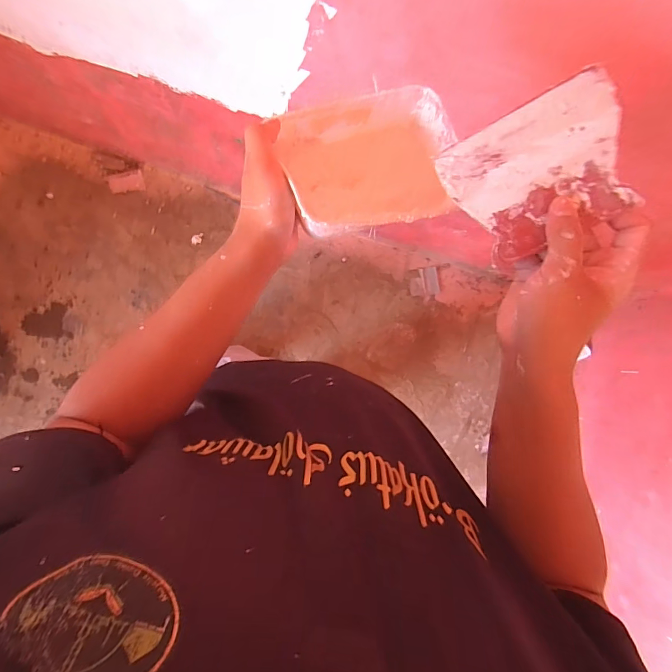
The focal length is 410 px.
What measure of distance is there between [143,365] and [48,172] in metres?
1.50

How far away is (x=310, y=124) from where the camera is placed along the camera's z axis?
0.38 m

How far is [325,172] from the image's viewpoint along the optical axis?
39.5 cm

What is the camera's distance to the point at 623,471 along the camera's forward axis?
49.04 inches

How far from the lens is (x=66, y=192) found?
1442mm

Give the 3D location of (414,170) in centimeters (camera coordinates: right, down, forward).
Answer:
(7.9, -16.8, 41.2)

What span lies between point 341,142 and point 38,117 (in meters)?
1.37

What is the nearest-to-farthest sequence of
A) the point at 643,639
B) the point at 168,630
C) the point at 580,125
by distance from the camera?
the point at 168,630 < the point at 580,125 < the point at 643,639

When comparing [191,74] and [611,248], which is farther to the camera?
[191,74]

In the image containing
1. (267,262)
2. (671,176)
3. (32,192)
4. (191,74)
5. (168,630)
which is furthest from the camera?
(32,192)

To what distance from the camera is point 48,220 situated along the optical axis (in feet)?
4.70

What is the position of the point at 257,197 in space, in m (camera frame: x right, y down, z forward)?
(-0.067, -0.118, 0.346)

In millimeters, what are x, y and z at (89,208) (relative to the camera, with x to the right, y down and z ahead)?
(-874, -455, 1444)

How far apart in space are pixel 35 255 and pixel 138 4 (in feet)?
3.46

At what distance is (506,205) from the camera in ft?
1.05

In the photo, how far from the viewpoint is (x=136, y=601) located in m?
0.17

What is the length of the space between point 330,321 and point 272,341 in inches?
9.05

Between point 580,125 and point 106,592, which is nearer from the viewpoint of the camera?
point 106,592

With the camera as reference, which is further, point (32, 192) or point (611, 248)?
point (32, 192)

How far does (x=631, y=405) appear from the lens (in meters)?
1.31

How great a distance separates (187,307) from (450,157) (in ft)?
0.83

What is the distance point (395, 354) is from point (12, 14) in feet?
4.50

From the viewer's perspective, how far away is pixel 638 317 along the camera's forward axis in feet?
4.45
